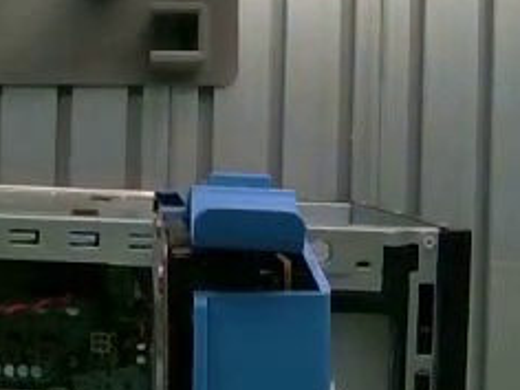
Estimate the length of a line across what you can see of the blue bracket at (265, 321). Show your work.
Physical size ≈ 1.9 cm
Opposite edges: (194, 323), (329, 320)
Size in pixels = √((329 - 194)² + (323 - 320)²) = 135 px
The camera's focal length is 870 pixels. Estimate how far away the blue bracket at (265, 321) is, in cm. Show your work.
Distance from the camera = focal length × physical size / size in pixels = 870 × 1.9 / 135 = 12.2 cm
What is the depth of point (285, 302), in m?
0.124
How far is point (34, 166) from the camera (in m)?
0.489
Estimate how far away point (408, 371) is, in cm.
32.4
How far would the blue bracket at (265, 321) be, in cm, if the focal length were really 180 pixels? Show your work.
Distance from the camera = focal length × physical size / size in pixels = 180 × 1.9 / 135 = 2.5 cm
